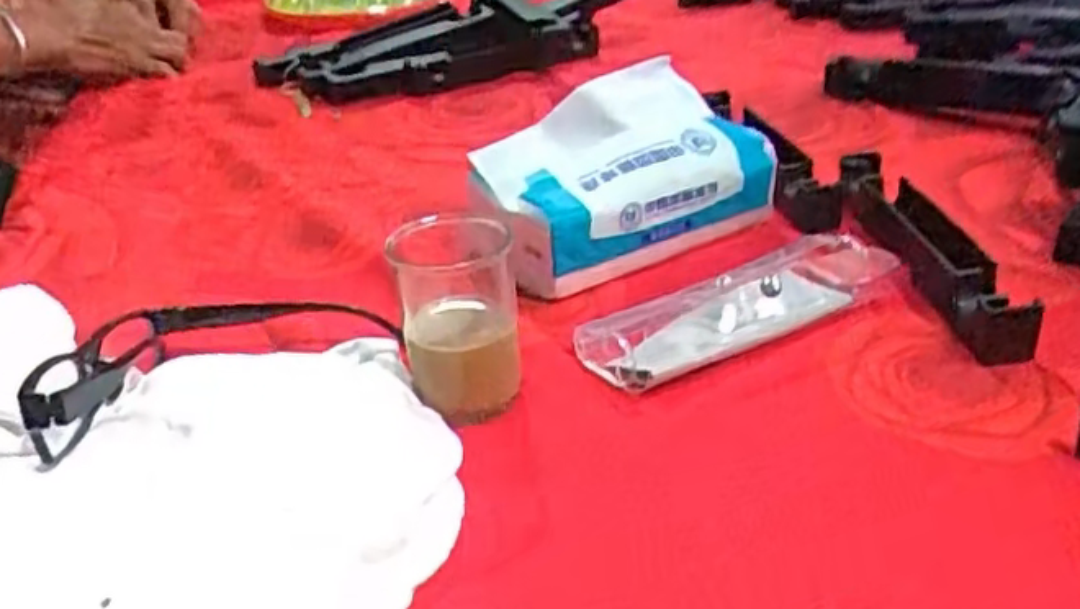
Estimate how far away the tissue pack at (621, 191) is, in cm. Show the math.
Opposite edges: (510, 252), (773, 147)
True size ≈ 16.0 cm
Size in the image = √((773 − 510)² + (252 − 147)²) = 283 px
Focal length ≈ 940 px
Distance = focal length × true size / size in the image = 940 × 16.0 / 283 = 53.1 cm
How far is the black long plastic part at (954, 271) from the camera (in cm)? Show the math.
Opposite edges: (840, 173), (1034, 356)
True size ≈ 13.6 cm
Size in the image = √((1034 − 840)² + (356 − 173)²) = 267 px
Distance = focal length × true size / size in the image = 940 × 13.6 / 267 = 47.9 cm
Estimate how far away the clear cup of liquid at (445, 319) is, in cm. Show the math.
Opposite edges: (440, 213), (483, 420)
True size ≈ 9.2 cm
Size in the image = √((483 − 440)² + (420 − 213)²) = 211 px
Distance = focal length × true size / size in the image = 940 × 9.2 / 211 = 41.0 cm
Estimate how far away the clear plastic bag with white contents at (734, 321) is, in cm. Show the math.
Opposite edges: (586, 368), (883, 250)
True size ≈ 15.5 cm
Size in the image = √((883 − 586)² + (368 − 250)²) = 320 px
Distance = focal length × true size / size in the image = 940 × 15.5 / 320 = 45.5 cm
